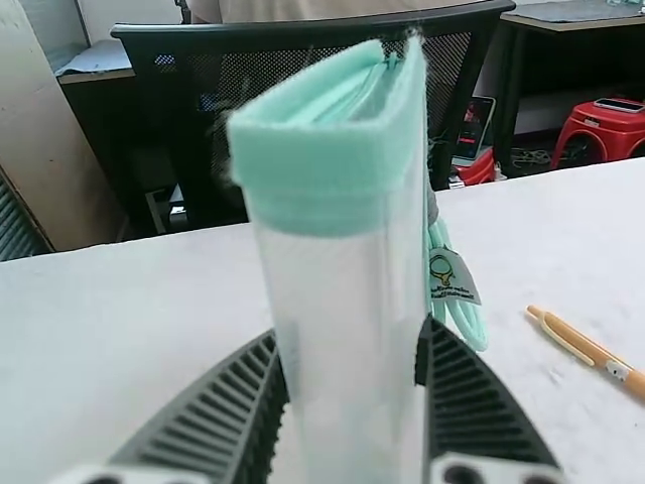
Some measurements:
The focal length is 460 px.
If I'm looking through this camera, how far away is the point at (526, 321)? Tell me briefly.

Approximately 13.5 inches.

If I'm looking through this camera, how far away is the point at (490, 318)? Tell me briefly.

Approximately 13.7 inches.

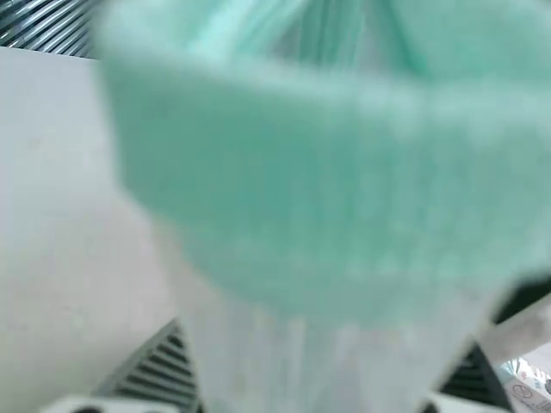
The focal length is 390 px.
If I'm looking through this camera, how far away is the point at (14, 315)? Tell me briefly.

Approximately 8.3 inches.

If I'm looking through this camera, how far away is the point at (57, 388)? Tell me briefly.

Approximately 7.6 inches.

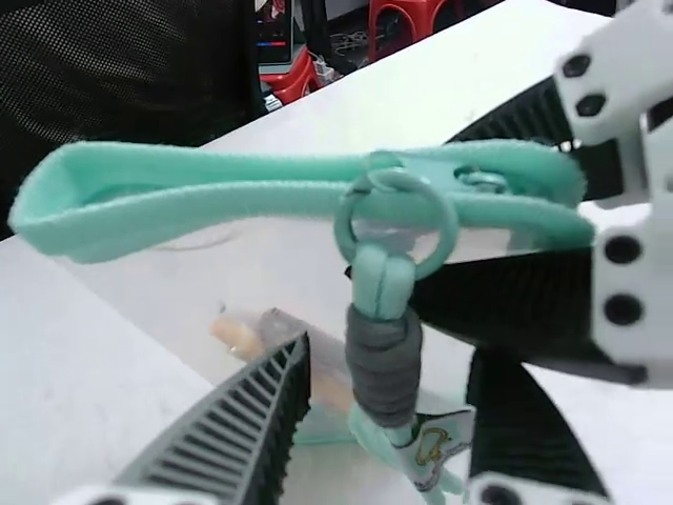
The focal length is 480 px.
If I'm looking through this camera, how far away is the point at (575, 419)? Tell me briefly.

Approximately 10.1 inches.

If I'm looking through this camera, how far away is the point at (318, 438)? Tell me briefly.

Approximately 10.2 inches.

